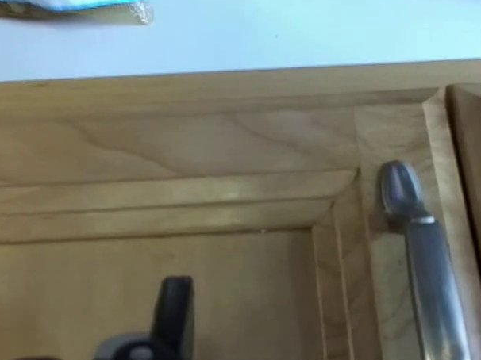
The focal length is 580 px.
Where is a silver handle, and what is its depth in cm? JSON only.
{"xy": [431, 272], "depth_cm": 18.4}
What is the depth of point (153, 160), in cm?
22.7
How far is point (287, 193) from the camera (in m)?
0.22
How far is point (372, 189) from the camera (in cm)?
21.7
